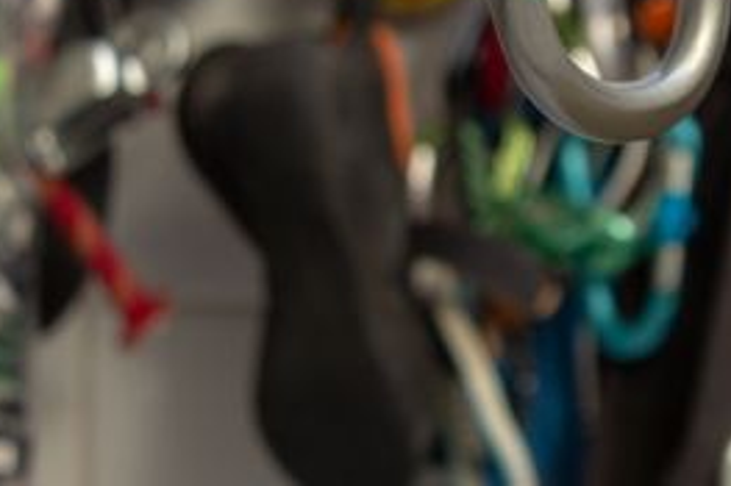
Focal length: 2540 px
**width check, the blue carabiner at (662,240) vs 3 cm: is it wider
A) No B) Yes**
B

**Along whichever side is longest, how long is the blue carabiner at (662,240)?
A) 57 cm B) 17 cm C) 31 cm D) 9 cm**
D

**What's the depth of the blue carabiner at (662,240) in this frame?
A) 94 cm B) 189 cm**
A

